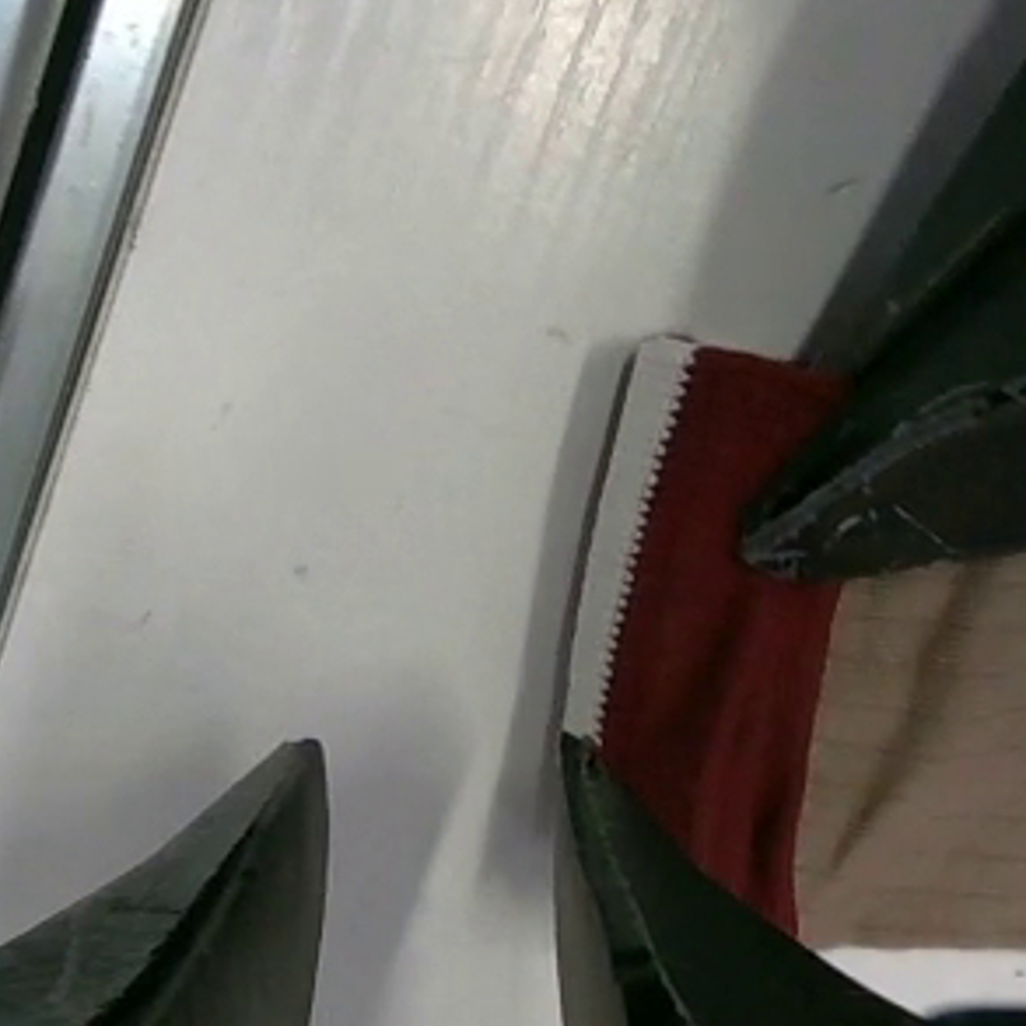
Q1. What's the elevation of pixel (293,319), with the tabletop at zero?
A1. 0 millimetres

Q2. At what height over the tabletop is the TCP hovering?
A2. 28 millimetres

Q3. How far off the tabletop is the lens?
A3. 163 millimetres

